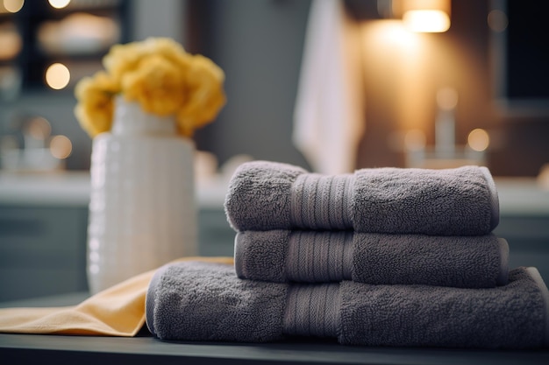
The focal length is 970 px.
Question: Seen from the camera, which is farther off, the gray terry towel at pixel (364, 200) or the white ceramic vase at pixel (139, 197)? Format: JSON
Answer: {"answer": "white ceramic vase"}

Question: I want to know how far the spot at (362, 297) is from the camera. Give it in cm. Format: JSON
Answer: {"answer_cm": 114.1}

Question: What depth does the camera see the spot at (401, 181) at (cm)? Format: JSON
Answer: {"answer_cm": 116.0}

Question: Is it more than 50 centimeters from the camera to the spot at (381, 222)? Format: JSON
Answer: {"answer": true}

